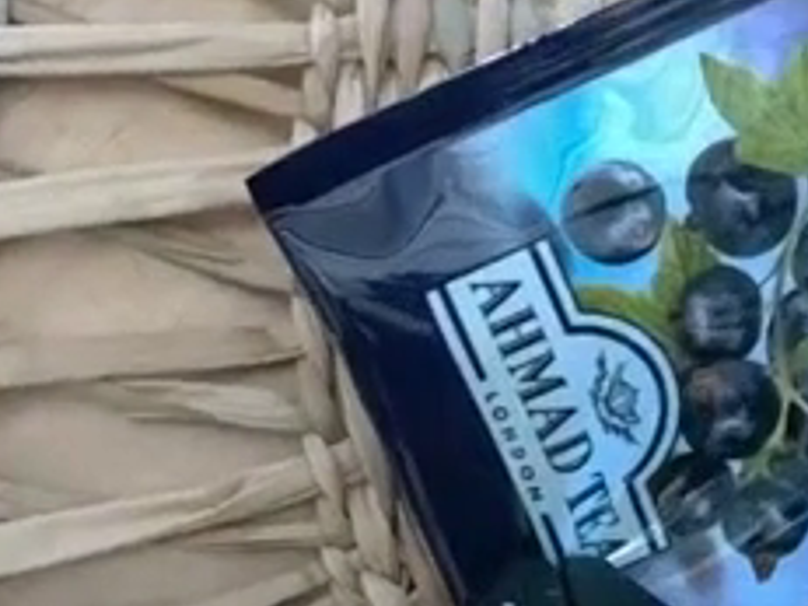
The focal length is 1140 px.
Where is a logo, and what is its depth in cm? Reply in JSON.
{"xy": [564, 369], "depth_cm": 10.2}
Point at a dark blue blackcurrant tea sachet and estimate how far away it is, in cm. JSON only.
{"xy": [736, 267], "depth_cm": 10.2}
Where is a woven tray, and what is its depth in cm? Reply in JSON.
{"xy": [22, 572], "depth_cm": 10.8}
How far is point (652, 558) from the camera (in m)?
0.106
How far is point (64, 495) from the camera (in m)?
0.110
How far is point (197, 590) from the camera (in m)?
0.110
